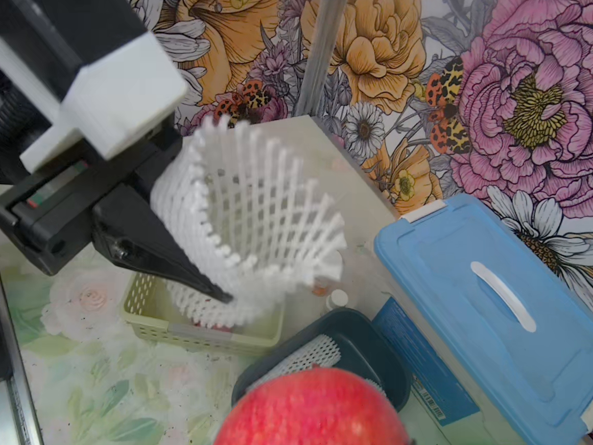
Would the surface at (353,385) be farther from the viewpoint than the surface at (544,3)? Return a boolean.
false
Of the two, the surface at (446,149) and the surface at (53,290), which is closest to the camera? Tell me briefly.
The surface at (53,290) is closer to the camera.
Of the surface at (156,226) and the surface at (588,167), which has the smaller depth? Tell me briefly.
Should be the surface at (156,226).
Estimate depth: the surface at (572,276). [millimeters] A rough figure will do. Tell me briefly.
Roughly 547 mm.
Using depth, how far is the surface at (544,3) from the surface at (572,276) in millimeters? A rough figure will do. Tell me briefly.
That's roughly 389 mm.
